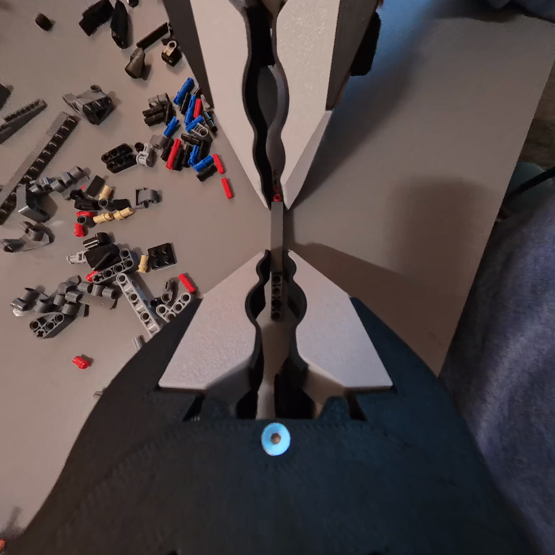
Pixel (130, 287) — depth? 162mm
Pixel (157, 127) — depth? 185mm
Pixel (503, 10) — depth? 177mm
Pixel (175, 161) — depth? 174mm
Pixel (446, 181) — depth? 164mm
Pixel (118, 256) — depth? 167mm
